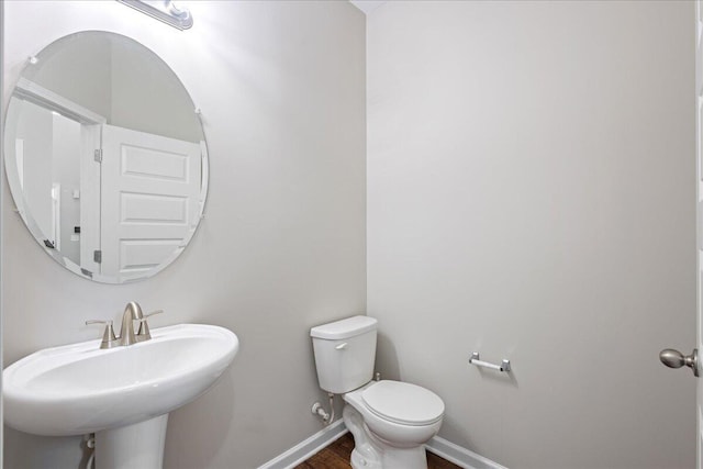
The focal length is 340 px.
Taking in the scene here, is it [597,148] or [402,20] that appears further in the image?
[402,20]

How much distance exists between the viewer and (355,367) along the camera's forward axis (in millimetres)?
1764

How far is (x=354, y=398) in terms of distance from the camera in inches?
66.3

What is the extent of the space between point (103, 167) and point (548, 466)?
214 cm

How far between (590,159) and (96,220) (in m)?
1.88

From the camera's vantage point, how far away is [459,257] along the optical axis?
68.6 inches

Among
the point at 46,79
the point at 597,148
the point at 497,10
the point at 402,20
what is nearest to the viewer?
the point at 46,79

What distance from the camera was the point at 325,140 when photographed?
1.88m

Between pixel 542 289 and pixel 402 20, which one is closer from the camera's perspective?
pixel 542 289

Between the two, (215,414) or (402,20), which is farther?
(402,20)

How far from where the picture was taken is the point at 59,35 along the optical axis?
105 cm

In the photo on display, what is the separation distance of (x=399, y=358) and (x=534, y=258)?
3.09 ft

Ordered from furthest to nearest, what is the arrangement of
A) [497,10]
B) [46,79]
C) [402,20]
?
[402,20], [497,10], [46,79]

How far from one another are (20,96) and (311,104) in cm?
115

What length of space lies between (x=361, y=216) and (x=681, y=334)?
1511mm

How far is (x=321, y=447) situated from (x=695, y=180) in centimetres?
202

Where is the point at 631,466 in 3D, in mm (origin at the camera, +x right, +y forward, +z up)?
(1078, 1300, -893)

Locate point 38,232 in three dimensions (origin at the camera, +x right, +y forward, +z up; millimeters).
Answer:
(-936, 1010, 7)

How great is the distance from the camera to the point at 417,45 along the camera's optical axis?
1.90m

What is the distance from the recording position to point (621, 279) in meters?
1.33

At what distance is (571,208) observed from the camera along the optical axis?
1.43 m

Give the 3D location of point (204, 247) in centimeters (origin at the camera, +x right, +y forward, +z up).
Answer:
(-60, 137, -5)

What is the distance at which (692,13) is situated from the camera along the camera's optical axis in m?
1.19
